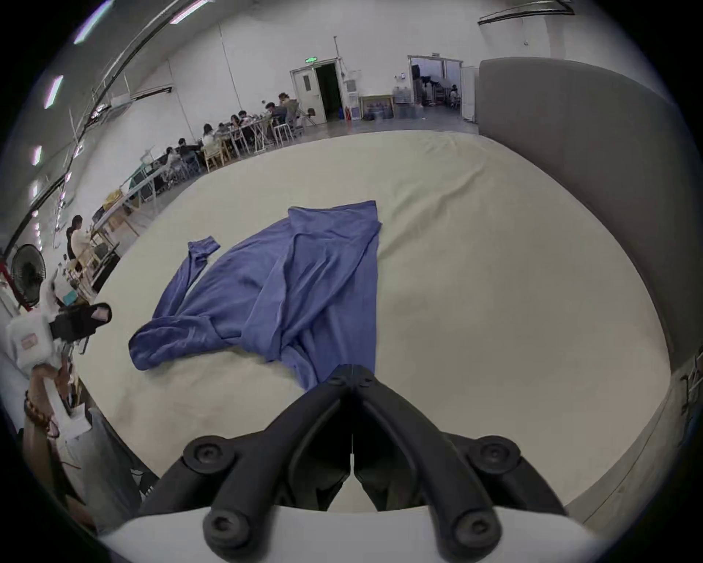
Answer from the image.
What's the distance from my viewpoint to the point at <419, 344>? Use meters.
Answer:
0.218 m
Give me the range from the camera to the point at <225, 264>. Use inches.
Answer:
13.4 in
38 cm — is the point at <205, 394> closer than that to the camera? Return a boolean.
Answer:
true
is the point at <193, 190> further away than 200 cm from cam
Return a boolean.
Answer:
false
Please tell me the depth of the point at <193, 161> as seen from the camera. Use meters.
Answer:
3.890 m
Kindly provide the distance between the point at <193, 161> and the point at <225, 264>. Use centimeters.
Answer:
620.4 cm
